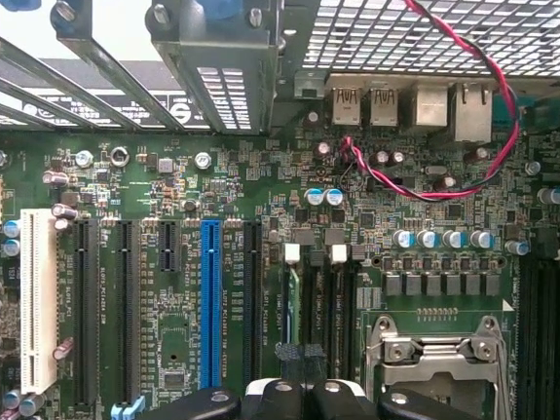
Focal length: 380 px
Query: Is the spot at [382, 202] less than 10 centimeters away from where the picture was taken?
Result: Nope.
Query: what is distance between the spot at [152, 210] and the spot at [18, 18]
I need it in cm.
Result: 11.7
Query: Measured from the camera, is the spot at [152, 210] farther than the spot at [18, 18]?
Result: Yep.
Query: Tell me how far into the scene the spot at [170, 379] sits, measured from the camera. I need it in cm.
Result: 19.4
